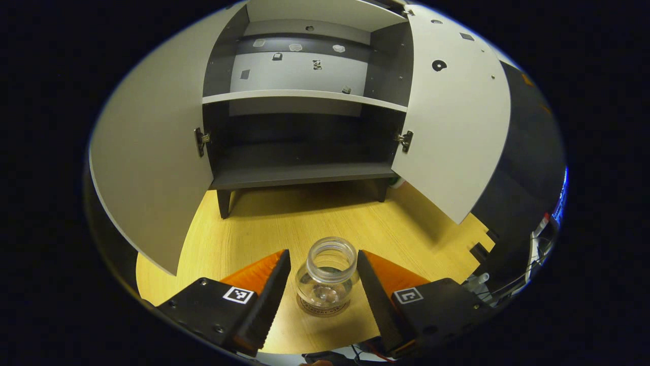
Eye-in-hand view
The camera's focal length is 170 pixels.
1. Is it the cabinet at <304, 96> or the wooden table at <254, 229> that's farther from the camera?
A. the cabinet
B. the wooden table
B. the wooden table
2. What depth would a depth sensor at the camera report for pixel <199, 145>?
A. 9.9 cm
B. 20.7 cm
B. 20.7 cm
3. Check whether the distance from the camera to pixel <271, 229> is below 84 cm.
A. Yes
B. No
A. Yes
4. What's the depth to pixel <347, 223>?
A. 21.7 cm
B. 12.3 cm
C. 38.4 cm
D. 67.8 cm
C. 38.4 cm
